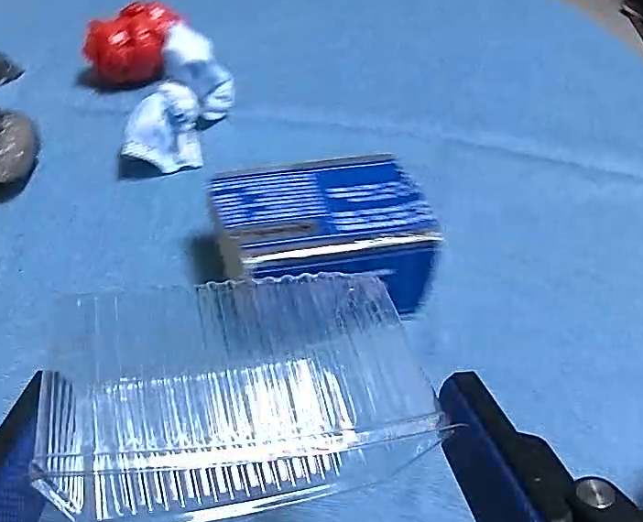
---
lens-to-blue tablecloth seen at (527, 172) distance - 316 mm
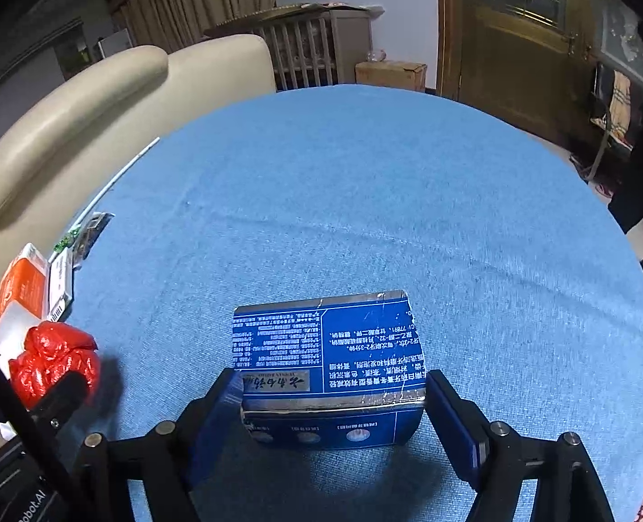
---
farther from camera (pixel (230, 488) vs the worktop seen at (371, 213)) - the worktop seen at (371, 213)
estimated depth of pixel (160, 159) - 391 mm
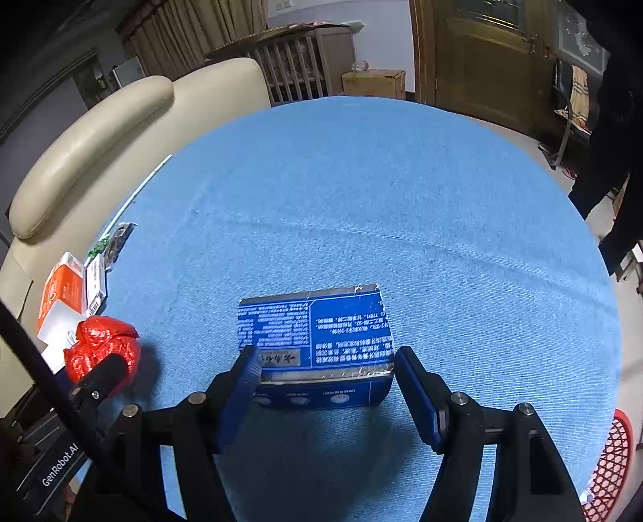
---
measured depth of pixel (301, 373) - 119 mm
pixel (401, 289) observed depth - 181 mm
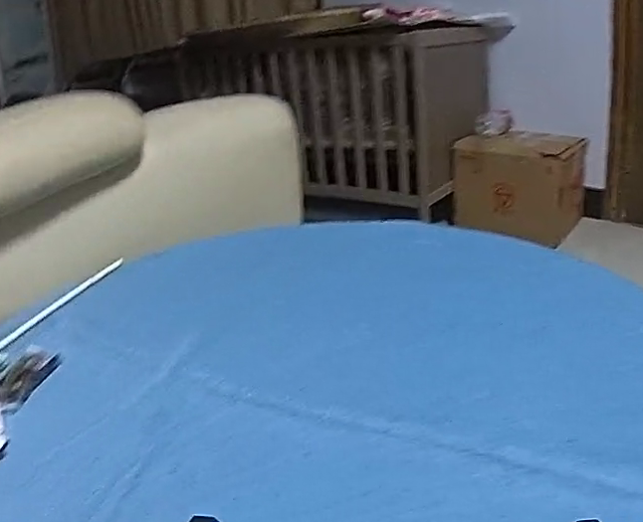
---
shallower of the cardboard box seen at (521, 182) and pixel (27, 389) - pixel (27, 389)
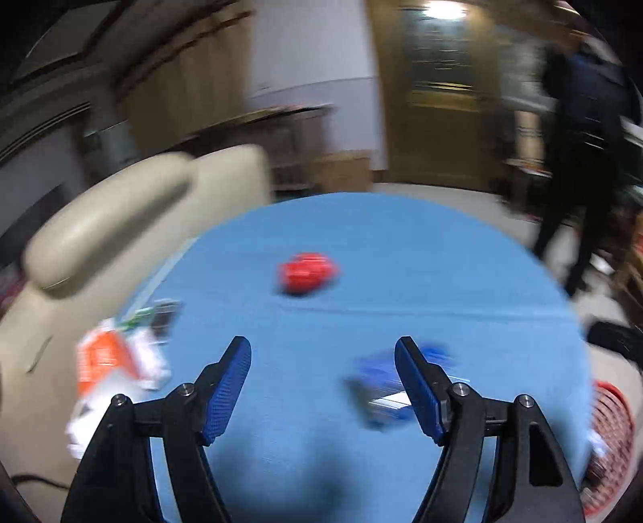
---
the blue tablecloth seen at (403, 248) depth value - 430 mm
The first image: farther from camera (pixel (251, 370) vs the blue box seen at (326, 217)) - the blue box seen at (326, 217)
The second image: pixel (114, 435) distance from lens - 128 mm
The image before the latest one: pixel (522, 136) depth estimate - 2378 mm
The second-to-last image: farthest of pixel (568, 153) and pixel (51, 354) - pixel (568, 153)
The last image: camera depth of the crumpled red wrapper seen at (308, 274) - 357 mm
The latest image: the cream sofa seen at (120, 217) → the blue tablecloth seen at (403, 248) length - 572 mm
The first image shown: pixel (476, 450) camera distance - 96 mm
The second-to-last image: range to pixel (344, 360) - 560 mm
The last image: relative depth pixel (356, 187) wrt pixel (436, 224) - 1596 mm
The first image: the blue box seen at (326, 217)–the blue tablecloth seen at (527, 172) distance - 152 mm
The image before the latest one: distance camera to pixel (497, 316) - 605 mm
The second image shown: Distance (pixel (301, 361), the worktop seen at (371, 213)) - 149 mm
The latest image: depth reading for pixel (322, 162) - 2001 mm
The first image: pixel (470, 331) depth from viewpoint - 242 mm
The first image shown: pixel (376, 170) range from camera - 251 mm
